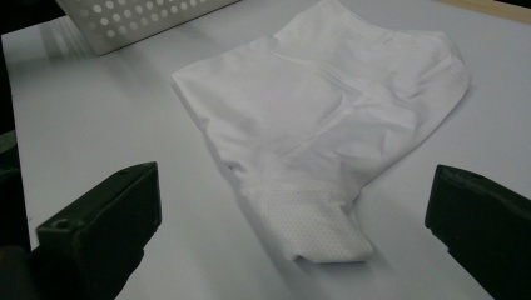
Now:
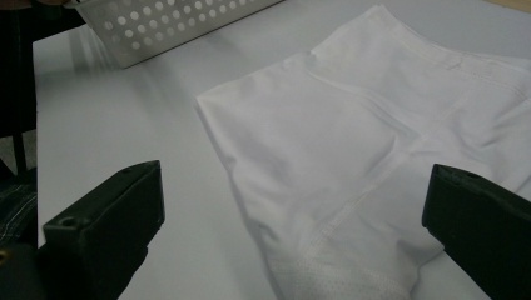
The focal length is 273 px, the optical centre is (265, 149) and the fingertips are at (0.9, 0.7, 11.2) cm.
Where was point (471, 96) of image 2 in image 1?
[401, 62]
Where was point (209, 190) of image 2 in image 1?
[186, 146]
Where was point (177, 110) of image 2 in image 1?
[152, 88]
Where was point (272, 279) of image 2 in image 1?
[242, 204]
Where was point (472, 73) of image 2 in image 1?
[402, 44]
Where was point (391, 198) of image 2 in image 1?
[338, 136]
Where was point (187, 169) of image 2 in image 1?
[165, 133]
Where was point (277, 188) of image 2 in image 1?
[245, 137]
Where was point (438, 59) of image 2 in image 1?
[377, 36]
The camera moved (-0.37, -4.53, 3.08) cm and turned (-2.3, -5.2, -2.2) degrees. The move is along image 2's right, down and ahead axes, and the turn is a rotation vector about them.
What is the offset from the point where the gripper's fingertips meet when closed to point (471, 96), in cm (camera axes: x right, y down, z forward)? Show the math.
In image 1: (401, 62)
Lens distortion: small
Corrected for the turn = (401, 62) rotated by (2.3, 5.2, 2.2) degrees = (439, 51)
Disparity in y = 51 - 96 = -45 px
Pixels from centre = 51 - 149 = -98 px
Depth = (focal length * move down - pixels from centre * move ahead) / disparity = (273 * (-4.53) - (-98) * 3.08) / (-45) = (-1236.69 - (-301.84)) / (-45) = -934.85 / (-45) = 20.8 cm
Right of the camera: about 15.9 cm
Down from the camera: about -4.1 cm
Offset = (right, down, depth) - fingertips = (15.9, -4.1, 20.8) - (0.9, 0.7, 11.2) = (15.0, -4.8, 9.6) cm
Between the fingers? no
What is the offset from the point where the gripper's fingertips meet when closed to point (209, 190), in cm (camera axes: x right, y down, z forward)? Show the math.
In image 1: (186, 146)
Lens distortion: small
Corrected for the turn = (186, 146) rotated by (2.3, 5.2, 2.2) degrees = (213, 133)
Disparity in y = 133 - 190 = -57 px
Pixels from centre = 133 - 149 = -16 px
Depth = (focal length * move down - pixels from centre * move ahead) / disparity = (273 * (-4.53) - (-16) * 3.08) / (-57) = (-1236.69 - (-49.28)) / (-57) = -1187.41 / (-57) = 20.8 cm
Right of the camera = (x - centre x) * depth / focal length = (209 - 265) * 20.8 / 273 = -4.3 cm
Down from the camera = (y - centre y) * depth / focal length = (190 - 149) * 20.8 / 273 = 3.1 cm
Offset = (right, down, depth) - fingertips = (-4.3, 3.1, 20.8) - (0.9, 0.7, 11.2) = (-5.2, 2.4, 9.6) cm
Between the fingers? no
